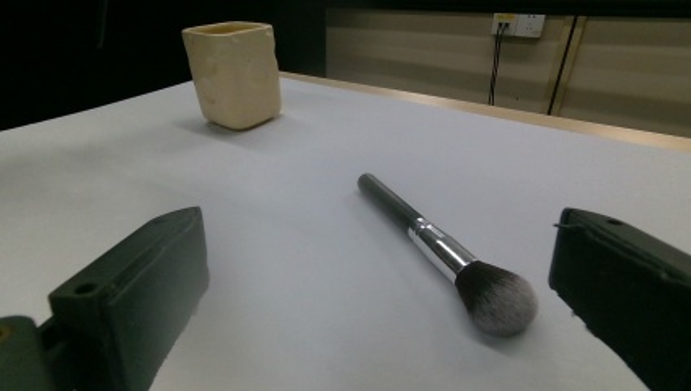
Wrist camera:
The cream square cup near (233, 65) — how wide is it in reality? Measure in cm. about 9.7 centimetres
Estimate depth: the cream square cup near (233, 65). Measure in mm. about 377 millimetres
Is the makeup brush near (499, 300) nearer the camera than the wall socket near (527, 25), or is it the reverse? the makeup brush
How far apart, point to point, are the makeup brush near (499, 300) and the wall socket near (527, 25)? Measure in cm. about 137.7 centimetres
